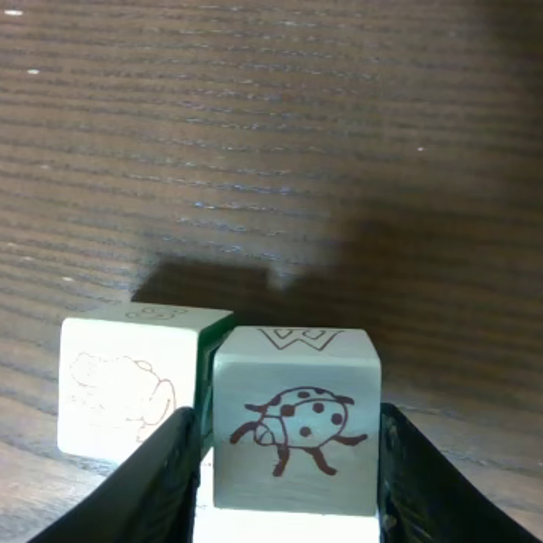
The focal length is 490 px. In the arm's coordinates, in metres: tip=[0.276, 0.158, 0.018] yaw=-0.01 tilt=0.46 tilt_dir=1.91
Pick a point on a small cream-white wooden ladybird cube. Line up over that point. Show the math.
Small cream-white wooden ladybird cube: pixel (294, 411)
Spot straight below the gripper: (276, 449)
Error right in the picture ≈ 0.004 m
Error up in the picture ≈ 0.009 m
Picture right, in the arm's axes = (cos(yaw), sin(yaw)) = (cos(-0.01), sin(-0.01)) = (1.000, -0.010)
Picture up, in the arm's axes = (-sin(yaw), cos(yaw)) = (0.010, 1.000)
Move = error right · picture right + error up · picture up = 0.004 · (1.000, -0.010) + 0.009 · (0.010, 1.000) = (0.004, 0.009) m
Goal = tip + move = (0.276, 0.158) + (0.004, 0.009) = (0.280, 0.167) m
Length of the move = √(0.004² + 0.009²) = 0.010 m
Lined up already (within 0.02 m)? 0.010 < 0.02, so yes
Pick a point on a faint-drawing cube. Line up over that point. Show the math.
Faint-drawing cube: pixel (127, 383)
Spot straight below the gripper: (276, 449)
Error right in the picture ≈ -0.030 m
Error up in the picture ≈ 0.012 m
Picture right, in the arm's axes = (cos(yaw), sin(yaw)) = (cos(-0.01), sin(-0.01)) = (1.000, -0.010)
Picture up, in the arm's axes = (-sin(yaw), cos(yaw)) = (0.010, 1.000)
Move = error right · picture right + error up · picture up = -0.030 · (1.000, -0.010) + 0.012 · (0.010, 1.000) = (-0.030, 0.012) m
Goal = tip + move = (0.276, 0.158) + (-0.030, 0.012) = (0.246, 0.170) m
Length of the move = √((-0.030)² + 0.012²) = 0.032 m
Lined up already (within 0.02 m)? 0.032 ≥ 0.02, so no
